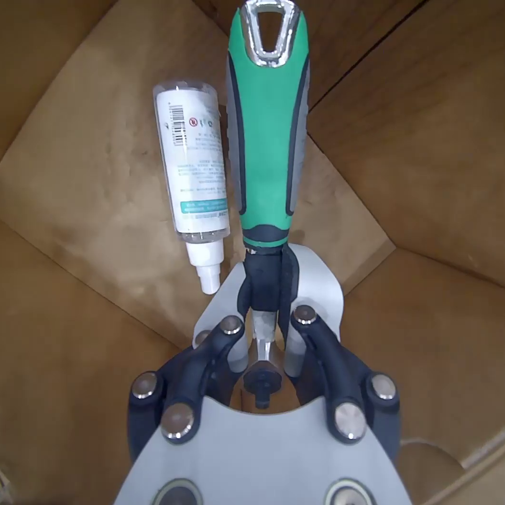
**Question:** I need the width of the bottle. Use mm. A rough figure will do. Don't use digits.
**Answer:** Thirty-nine millimetres

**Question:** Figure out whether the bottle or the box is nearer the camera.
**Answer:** The box

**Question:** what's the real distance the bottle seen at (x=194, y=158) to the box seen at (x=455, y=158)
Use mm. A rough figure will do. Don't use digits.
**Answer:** One hundred forty-five millimetres

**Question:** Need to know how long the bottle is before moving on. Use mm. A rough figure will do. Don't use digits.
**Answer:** One hundred forty-nine millimetres

